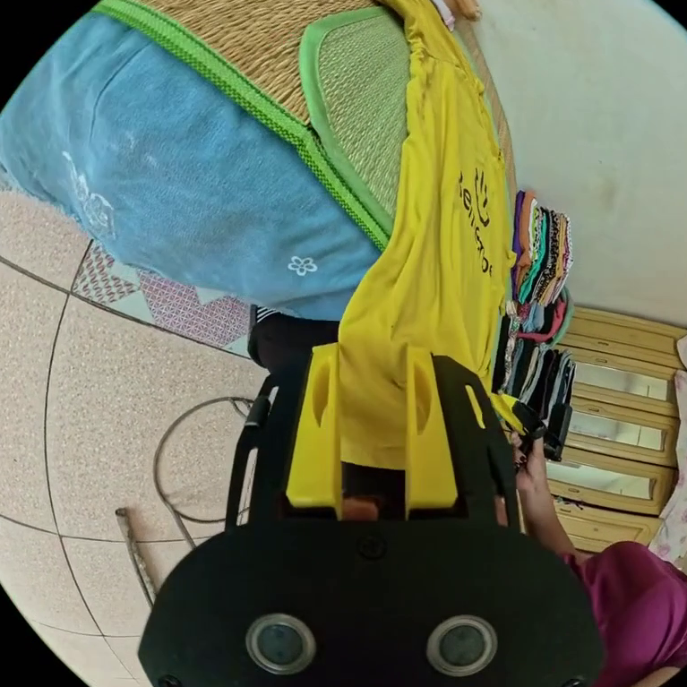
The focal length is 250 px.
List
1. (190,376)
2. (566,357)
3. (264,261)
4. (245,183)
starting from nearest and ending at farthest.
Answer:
(245,183) < (264,261) < (190,376) < (566,357)

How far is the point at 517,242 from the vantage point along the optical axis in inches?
40.35

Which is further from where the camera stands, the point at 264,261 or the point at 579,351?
the point at 579,351

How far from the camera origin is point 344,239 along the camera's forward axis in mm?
199

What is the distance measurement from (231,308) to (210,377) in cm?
24.1

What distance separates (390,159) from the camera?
0.195 meters

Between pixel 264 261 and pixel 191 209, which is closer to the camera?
pixel 191 209

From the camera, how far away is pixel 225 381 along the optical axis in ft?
2.743

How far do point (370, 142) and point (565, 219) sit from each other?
1.480 meters

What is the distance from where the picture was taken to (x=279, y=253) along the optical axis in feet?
0.695

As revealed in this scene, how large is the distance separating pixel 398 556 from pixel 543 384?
189.2 centimetres

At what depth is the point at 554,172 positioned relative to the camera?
0.850 metres

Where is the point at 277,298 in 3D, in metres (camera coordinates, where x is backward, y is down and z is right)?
(-0.299, -0.054, -0.081)

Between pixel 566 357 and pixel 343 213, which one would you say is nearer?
pixel 343 213

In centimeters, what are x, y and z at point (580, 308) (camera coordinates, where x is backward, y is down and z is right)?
(-169.4, -37.2, 224.1)

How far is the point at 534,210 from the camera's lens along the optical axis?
3.350 feet

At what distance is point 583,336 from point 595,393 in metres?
0.542

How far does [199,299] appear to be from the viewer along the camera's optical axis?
2.359ft

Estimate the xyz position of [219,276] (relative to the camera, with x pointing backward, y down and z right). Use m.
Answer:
(-0.267, -0.077, -0.143)

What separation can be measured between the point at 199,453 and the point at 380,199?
38.14 inches

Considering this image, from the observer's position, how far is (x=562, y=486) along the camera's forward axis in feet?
4.421

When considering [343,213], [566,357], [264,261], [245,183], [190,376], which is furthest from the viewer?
[566,357]

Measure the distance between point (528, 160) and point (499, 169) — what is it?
2.142ft
